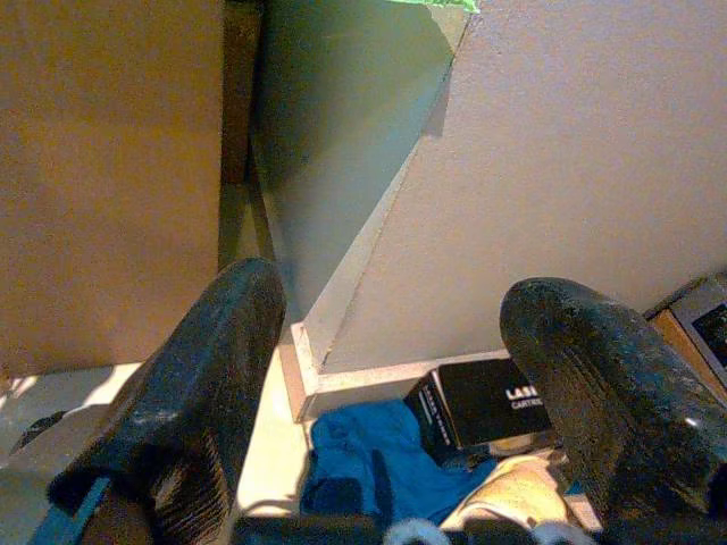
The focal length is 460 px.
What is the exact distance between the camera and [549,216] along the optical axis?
387mm

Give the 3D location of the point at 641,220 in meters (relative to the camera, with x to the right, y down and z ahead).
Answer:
(0.262, -0.044, 0.431)

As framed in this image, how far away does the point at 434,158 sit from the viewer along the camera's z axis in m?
0.301

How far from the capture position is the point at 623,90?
0.292m

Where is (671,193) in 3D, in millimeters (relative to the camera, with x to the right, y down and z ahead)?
(274, -66, 406)

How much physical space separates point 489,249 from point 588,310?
0.342 meters

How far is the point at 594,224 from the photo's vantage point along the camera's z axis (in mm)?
414

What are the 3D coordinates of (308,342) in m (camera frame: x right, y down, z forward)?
(-0.070, 0.095, 0.579)

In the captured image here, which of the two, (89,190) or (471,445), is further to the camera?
(471,445)

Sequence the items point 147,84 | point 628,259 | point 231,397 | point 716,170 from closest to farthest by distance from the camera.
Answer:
point 231,397, point 147,84, point 716,170, point 628,259

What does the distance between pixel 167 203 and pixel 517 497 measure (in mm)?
542

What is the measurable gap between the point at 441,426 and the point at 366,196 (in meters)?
0.339

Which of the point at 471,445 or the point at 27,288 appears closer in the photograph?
the point at 27,288

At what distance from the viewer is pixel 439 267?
41.4cm

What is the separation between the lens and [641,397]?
62 millimetres

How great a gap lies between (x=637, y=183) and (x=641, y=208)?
0.045 metres

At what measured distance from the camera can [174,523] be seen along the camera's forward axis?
0.061 m

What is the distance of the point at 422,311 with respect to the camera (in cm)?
48.1

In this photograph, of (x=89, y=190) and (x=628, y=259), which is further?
(x=628, y=259)

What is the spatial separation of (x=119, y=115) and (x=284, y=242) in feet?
1.212

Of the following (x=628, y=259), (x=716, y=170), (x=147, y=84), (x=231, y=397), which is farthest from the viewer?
(x=628, y=259)

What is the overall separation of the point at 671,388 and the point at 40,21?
0.339 meters

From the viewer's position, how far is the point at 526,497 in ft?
1.932
